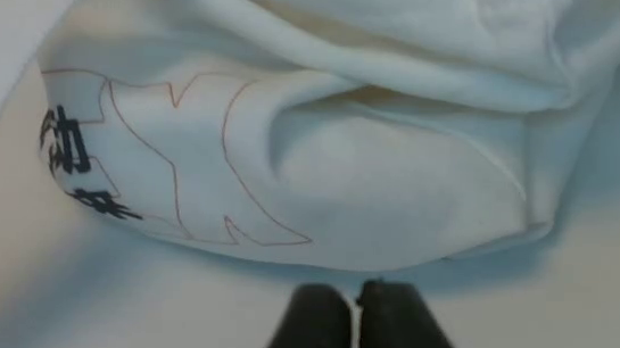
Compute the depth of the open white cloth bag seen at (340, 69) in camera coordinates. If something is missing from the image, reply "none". 242 mm
